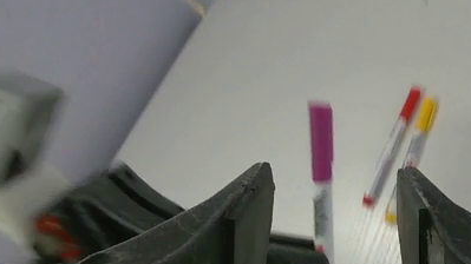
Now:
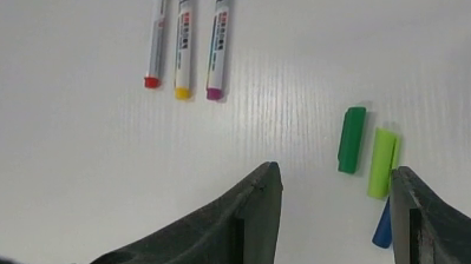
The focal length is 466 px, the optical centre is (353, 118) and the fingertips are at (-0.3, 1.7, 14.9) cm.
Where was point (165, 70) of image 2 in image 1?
[381, 196]
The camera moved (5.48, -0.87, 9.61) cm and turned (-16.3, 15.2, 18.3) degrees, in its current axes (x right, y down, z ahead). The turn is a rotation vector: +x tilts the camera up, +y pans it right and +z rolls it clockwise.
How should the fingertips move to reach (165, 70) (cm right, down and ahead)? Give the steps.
Match in image 1: (381, 196)
Lens distortion: small
Corrected for the turn = (381, 196) rotated by (16.3, -15.2, -18.3) degrees = (260, 71)
Parallax in x = 260 - 165 = 95 px
Pixels from centre = 260 - 353 = -93 px
Depth = (focal length × move right - pixels from centre × move ahead) / parallax = (466 × 5.48 - (-93) × 9.61) / 95 = (2553.68 - (-893.73)) / 95 = 3447.41 / 95 = 36.3 cm
Right of the camera = (x - centre x) × depth / focal length = (165 - 353) × 36.3 / 466 = -14.6 cm
Down from the camera = (y - centre y) × depth / focal length = (70 - 118) × 36.3 / 466 = -3.7 cm
Offset = (right, down, depth) - fingertips = (-14.6, -3.7, 36.3) - (-0.3, 1.7, 14.9) = (-14.3, -5.4, 21.4) cm
Between the fingers? no
